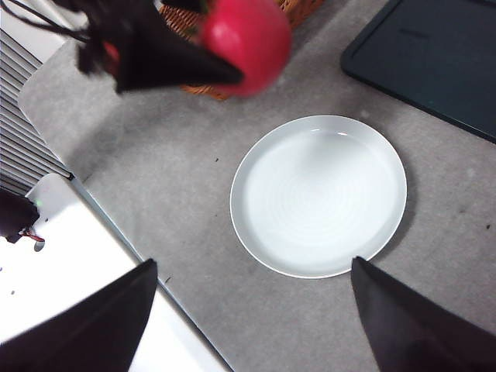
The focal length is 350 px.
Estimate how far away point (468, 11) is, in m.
0.406
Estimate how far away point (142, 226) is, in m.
0.448
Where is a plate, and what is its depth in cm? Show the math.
Pixel: (318, 194)
Opposite edges: (239, 240), (396, 152)
Span in the image = sqrt((396 - 239)^2 + (240 - 152)^2) = 180 px
Real span ≈ 18.5 cm
Distance from the camera = focal length * real span / span in the image = 350 * 18.5 / 180 = 36.0 cm
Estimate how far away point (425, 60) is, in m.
0.399
